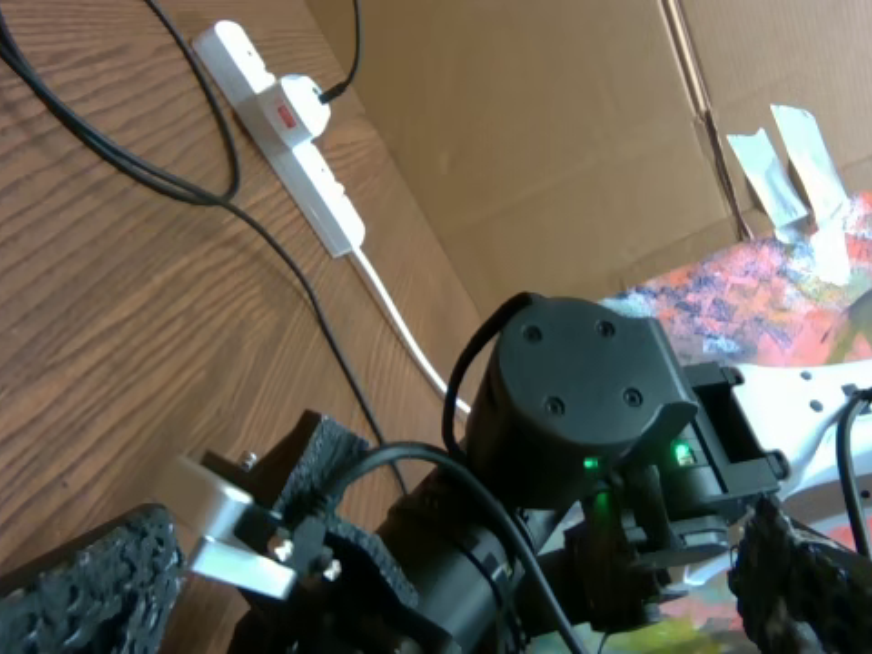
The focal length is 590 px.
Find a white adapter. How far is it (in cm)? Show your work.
Pixel: (278, 108)
Endpoints: (263, 151), (327, 109)
Apparent size = √((327 - 263)² + (151 - 109)²) = 77 px
Physical size ≈ 6.2 cm
Distance = focal length · physical size / apparent size = 590 · 6.2 / 77 = 47.5 cm
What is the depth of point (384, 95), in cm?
84.7
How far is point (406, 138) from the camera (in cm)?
87.7
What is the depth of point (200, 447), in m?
0.291
